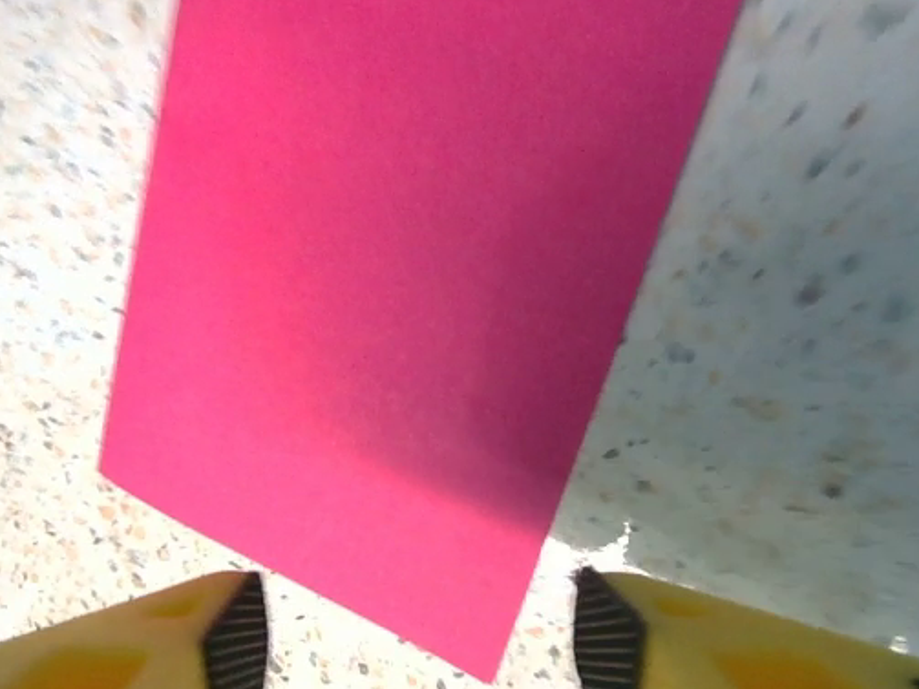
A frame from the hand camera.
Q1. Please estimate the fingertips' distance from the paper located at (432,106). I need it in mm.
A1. approximately 76 mm

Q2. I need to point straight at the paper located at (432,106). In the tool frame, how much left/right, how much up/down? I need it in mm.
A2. 2 mm to the right, 55 mm up

